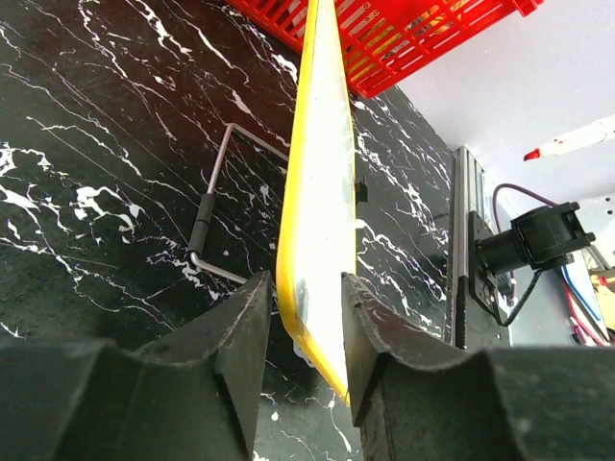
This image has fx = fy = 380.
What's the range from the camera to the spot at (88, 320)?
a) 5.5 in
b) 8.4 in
b
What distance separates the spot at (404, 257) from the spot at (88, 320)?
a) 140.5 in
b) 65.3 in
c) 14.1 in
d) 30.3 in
c
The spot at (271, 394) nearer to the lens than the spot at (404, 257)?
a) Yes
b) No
a
